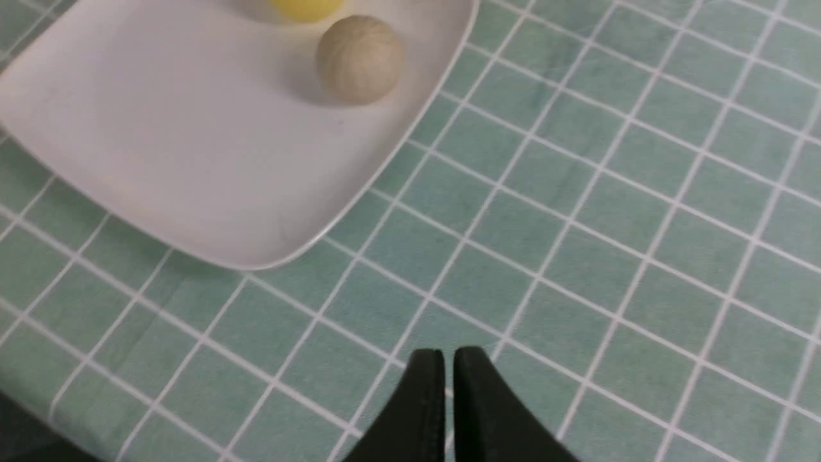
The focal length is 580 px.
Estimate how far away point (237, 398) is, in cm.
31.3
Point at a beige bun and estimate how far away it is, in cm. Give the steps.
Pixel: (360, 59)
Edge pixels: (325, 88), (395, 31)
Size in pixels = sqrt((395 - 325)**2 + (88 - 31)**2) = 90 px
Physical size ~ 5.5 cm
Distance from the camera = focal length * physical size / size in pixels = 580 * 5.5 / 90 = 35.4 cm
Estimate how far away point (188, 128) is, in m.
0.364
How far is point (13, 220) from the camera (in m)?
0.356
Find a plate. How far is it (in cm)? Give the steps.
Pixel: (192, 160)
Edge pixels: (11, 135), (404, 135)
Size in pixels = 404 - 11 = 393 px
Physical size ~ 23.8 cm
Distance from the camera = focal length * physical size / size in pixels = 580 * 23.8 / 393 = 35.1 cm
